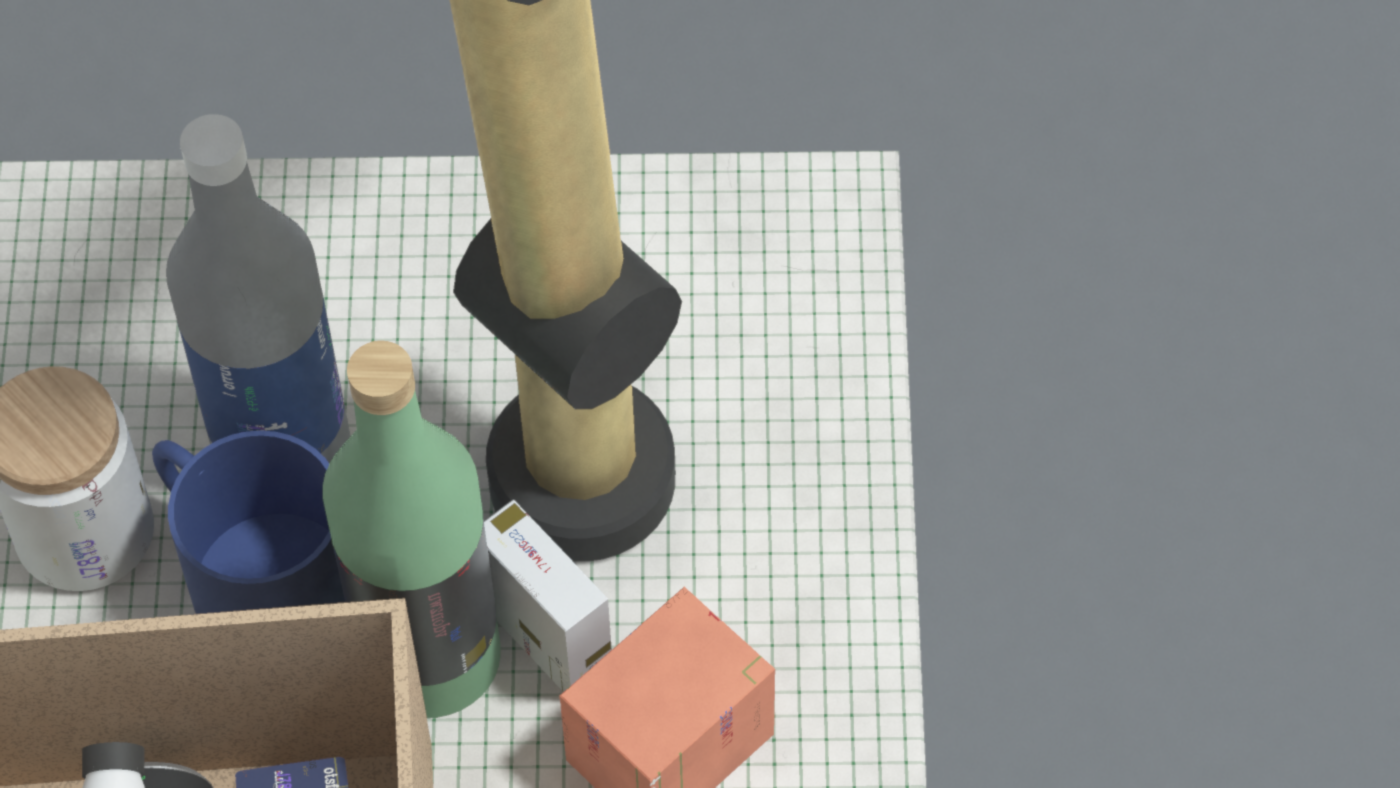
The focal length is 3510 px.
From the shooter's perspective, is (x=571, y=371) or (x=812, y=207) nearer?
(x=571, y=371)

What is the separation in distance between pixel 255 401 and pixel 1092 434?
1.29 metres

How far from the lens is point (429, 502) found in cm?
168.2

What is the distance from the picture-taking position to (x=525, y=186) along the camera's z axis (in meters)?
1.61

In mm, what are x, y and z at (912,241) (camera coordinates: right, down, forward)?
(187, -134, 3082)

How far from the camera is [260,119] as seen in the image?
124.17 inches

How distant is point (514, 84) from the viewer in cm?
153.3

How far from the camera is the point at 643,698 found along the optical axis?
1771mm

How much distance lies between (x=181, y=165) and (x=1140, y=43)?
1.36 m

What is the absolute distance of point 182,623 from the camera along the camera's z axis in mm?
1697

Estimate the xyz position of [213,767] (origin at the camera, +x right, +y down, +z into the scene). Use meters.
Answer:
(-0.255, 0.195, 1.837)

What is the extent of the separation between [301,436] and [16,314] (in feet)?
0.73

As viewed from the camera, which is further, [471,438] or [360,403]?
[471,438]

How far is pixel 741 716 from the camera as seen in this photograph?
1789 mm

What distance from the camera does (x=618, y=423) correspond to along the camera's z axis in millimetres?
1832

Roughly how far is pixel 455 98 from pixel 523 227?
5.038ft

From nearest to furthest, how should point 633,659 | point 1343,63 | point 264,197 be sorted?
point 633,659, point 264,197, point 1343,63

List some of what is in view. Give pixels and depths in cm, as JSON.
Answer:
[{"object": "bottle", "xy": [414, 529], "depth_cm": 168.7}, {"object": "mug", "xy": [250, 522], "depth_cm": 191.2}]
